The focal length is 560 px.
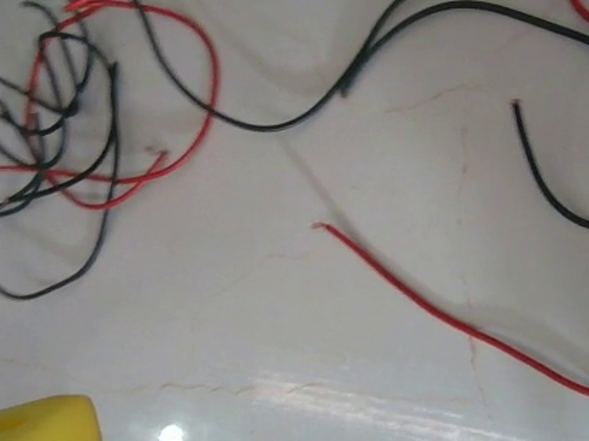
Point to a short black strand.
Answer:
(574,216)

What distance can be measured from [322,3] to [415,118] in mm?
73

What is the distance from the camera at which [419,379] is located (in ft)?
0.796

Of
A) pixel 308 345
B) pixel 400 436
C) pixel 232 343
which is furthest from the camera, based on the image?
pixel 232 343

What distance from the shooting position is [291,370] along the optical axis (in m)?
0.272

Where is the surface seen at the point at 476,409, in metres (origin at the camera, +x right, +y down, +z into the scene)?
(0.078, 0.081, 0.231)

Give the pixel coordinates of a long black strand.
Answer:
(276,125)

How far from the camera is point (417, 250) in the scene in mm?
243

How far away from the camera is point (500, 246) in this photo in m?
0.227

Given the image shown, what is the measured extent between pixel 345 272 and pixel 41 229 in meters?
0.202

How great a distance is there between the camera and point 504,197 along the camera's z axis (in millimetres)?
226

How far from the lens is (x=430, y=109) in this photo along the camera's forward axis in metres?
0.241

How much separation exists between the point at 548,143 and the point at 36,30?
1.007 feet

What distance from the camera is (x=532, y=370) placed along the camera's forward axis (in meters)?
0.220

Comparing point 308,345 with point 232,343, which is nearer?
point 308,345

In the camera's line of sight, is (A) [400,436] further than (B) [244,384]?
No

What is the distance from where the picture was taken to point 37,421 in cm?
8.4

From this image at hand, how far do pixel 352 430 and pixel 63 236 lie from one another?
0.677ft

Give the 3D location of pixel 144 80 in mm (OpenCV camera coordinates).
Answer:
(-82, -77, 316)

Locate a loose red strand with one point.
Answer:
(460, 326)
